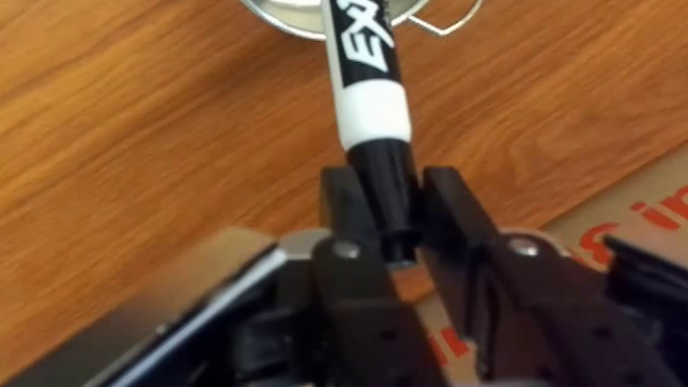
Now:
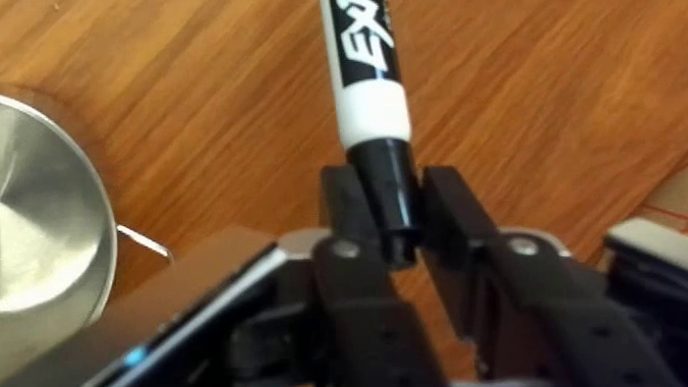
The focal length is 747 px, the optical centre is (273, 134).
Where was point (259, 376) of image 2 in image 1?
on the gripper
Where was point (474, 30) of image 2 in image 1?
out of view
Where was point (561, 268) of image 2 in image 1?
on the gripper
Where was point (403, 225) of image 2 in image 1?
on the gripper
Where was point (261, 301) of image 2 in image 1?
on the gripper
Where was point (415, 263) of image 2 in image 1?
on the gripper
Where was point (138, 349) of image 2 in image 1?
on the gripper
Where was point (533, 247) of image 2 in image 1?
on the gripper
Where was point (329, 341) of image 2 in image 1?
on the gripper
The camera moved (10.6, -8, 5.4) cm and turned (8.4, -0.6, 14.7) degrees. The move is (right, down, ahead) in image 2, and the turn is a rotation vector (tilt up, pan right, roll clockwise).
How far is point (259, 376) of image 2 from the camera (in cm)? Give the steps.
Same point in image 1: it moves with the camera, so can't triangulate
Depth ≈ 11.1 cm
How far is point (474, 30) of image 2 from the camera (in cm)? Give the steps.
Same point in image 1: out of view, so can't triangulate
Depth ≈ 31.7 cm
